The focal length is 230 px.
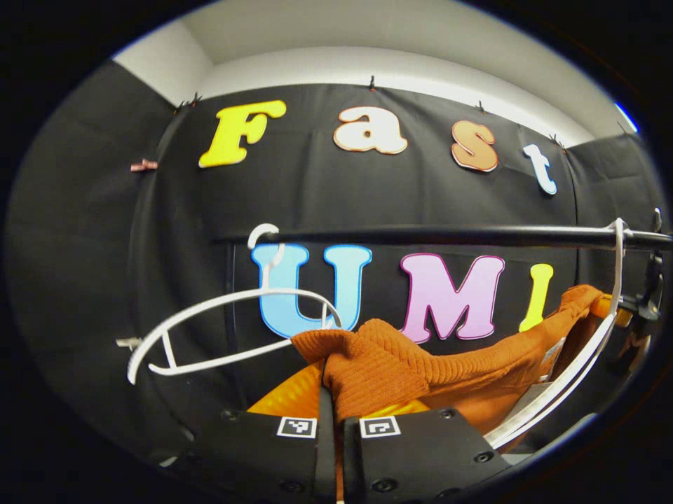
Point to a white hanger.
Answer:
[579,371]

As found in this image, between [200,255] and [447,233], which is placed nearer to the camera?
[447,233]

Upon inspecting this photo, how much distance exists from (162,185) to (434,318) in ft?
3.505

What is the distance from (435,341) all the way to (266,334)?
495 millimetres

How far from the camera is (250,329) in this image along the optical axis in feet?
1.912

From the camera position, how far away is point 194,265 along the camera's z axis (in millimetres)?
607

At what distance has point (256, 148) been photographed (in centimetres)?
61.6

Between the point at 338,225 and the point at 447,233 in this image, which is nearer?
the point at 447,233

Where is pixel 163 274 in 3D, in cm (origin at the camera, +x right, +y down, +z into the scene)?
(-60.3, 8.8, 61.0)

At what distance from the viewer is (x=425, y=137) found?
613mm

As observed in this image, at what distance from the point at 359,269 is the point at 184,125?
0.971 m

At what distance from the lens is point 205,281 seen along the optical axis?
604mm

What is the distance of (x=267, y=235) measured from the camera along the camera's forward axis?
272mm

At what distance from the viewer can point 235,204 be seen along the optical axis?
0.606 meters

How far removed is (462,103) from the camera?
0.623m

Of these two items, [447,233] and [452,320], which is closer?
[447,233]

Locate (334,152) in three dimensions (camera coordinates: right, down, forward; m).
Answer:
(-0.007, -0.338, 0.613)

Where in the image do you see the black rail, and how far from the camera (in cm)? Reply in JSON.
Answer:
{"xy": [449, 236], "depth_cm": 15.7}

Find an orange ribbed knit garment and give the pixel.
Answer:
[449, 368]

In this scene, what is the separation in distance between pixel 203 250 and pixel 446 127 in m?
0.943
